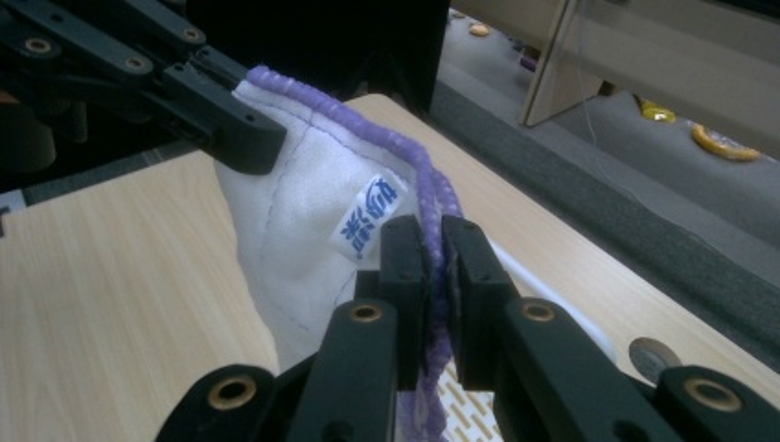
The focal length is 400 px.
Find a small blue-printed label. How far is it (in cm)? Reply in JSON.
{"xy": [379, 197], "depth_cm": 10.0}
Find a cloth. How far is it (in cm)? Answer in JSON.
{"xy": [350, 166], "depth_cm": 10.8}
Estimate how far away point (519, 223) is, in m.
0.491
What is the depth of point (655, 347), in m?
0.387
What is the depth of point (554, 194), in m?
1.472
